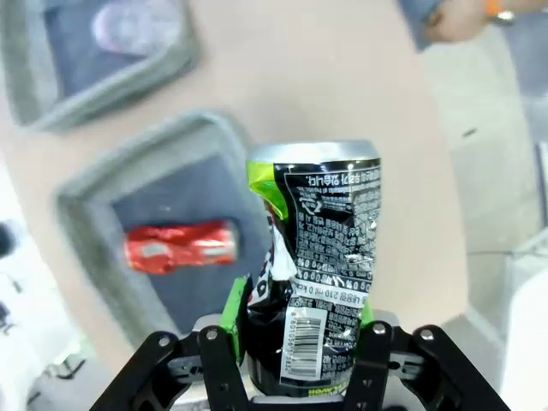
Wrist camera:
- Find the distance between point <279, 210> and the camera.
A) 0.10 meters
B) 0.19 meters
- A) 0.10 meters
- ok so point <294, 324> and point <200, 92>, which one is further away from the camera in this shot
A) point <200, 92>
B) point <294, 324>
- A) point <200, 92>
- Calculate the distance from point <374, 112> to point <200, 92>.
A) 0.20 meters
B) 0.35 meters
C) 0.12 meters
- A) 0.20 meters
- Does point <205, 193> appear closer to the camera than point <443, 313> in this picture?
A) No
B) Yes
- B) Yes
